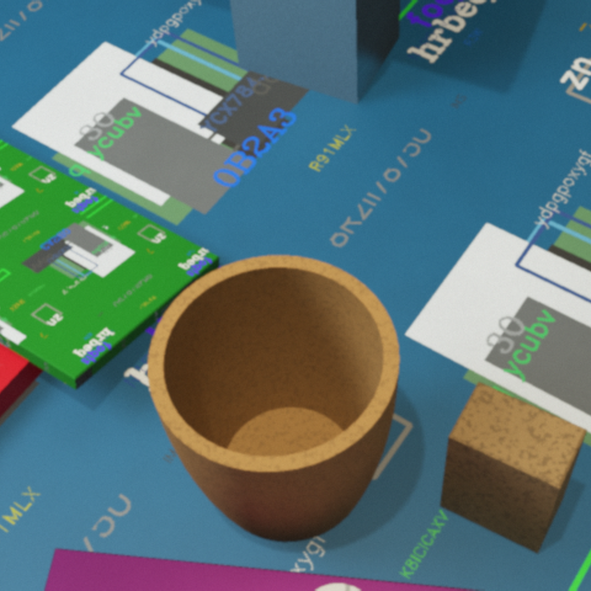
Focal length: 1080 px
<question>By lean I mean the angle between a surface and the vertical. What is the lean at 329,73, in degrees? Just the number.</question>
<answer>0</answer>
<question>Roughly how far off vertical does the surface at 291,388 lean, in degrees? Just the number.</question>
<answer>13</answer>
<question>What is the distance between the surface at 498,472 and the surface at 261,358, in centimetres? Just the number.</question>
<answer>9.3</answer>
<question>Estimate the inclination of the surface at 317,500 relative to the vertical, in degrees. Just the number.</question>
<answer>5</answer>
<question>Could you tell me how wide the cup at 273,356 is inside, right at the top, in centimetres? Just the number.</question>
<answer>6.6</answer>
